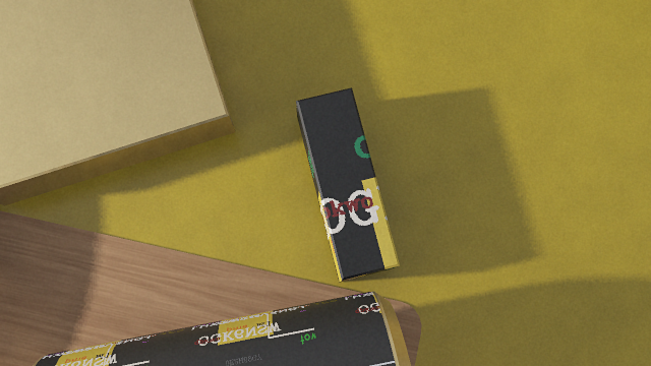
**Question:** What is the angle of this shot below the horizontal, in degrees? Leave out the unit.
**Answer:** 80

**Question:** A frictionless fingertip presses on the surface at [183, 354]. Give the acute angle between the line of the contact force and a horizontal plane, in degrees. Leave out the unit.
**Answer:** 40

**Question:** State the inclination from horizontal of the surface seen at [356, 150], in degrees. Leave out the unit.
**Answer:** 0

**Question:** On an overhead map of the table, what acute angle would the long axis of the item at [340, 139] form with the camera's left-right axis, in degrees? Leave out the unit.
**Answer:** 76

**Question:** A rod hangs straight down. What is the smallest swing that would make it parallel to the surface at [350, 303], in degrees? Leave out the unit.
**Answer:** 20

